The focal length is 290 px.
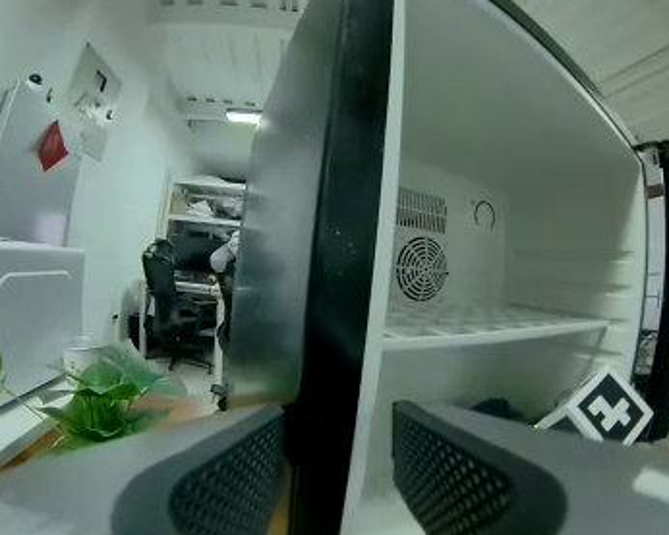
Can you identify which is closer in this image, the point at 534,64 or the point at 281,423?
the point at 281,423

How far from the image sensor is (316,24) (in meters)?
0.119

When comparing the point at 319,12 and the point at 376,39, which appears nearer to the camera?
the point at 376,39

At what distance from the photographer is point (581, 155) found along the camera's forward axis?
0.257 m

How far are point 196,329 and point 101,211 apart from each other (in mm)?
1381

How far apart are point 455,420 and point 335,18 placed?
157 millimetres

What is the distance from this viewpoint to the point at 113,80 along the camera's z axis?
4.848 feet

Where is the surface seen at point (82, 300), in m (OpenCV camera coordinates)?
(-0.512, 0.070, 0.484)

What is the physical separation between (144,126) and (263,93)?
139.9 cm

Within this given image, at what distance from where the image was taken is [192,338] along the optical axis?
2.681 metres

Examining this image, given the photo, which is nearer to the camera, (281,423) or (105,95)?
(281,423)

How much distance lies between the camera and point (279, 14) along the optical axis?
176.1cm

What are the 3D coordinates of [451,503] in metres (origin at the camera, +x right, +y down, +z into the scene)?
(0.031, 0.064, 0.063)

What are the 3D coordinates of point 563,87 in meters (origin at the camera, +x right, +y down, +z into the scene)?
(0.177, -0.138, 0.167)

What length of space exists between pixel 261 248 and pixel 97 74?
2.195m

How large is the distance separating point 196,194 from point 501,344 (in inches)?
147.19

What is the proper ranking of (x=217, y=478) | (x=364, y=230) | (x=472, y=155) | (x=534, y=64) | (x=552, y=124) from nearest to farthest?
(x=217, y=478), (x=364, y=230), (x=534, y=64), (x=552, y=124), (x=472, y=155)

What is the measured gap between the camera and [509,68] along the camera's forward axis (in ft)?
0.535

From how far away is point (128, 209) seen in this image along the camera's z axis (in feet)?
7.234

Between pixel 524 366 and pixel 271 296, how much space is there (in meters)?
0.416

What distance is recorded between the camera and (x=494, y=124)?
24.3cm

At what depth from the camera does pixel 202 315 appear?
2.711 metres

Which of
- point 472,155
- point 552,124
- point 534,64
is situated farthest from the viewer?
point 472,155
